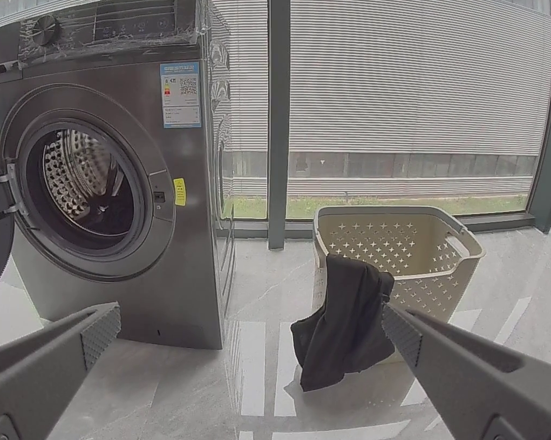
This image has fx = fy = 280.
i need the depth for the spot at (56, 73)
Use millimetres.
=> Depth: 371 mm.
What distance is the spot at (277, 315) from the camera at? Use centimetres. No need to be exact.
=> About 88 cm from the camera.
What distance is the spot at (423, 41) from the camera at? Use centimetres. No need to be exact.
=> Looks like 92 cm.
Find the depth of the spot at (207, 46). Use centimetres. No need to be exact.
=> Its depth is about 40 cm.
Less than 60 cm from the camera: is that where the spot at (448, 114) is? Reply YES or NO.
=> NO
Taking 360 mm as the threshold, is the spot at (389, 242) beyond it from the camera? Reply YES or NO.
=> YES
